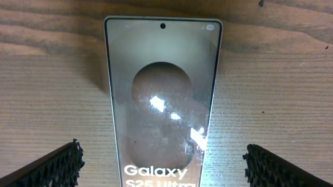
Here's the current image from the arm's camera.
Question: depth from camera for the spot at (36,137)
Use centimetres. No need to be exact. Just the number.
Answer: 15

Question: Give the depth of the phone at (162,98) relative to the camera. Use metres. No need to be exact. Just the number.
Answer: 0.13

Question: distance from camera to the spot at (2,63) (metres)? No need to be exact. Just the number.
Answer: 0.12

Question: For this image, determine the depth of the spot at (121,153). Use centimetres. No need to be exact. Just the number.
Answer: 15

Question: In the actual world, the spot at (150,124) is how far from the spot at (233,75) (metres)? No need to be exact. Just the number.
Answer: 0.08

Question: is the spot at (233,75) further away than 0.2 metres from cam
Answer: No

